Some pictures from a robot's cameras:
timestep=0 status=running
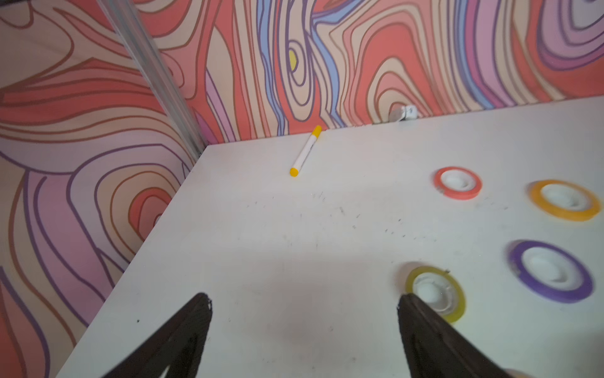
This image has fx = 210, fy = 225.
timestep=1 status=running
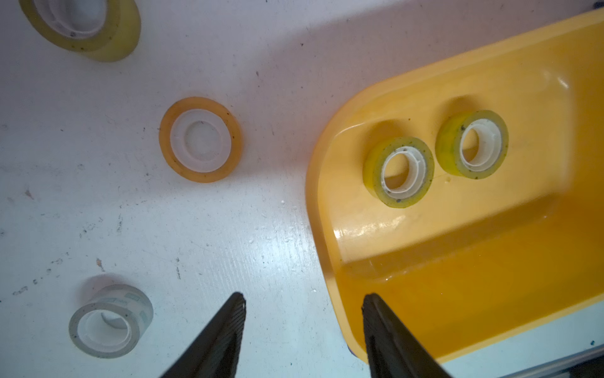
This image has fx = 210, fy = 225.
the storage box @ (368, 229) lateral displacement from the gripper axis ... Right 5.7 cm
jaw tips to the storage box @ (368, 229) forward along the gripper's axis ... 8.4 cm
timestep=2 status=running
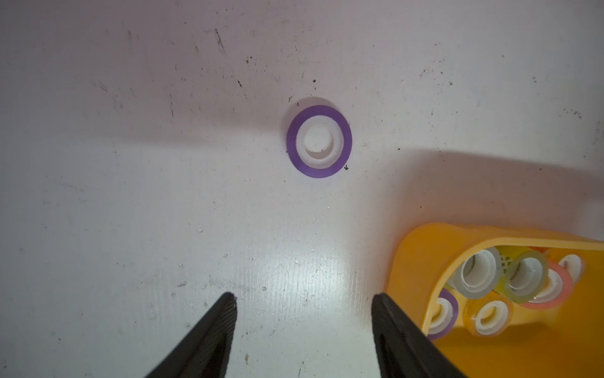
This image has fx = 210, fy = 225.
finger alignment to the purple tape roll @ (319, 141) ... Right 1.5 cm and up 4.0 cm
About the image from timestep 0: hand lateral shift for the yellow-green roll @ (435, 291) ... Right 13.1 cm
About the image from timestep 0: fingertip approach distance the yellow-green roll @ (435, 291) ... 8.0 cm
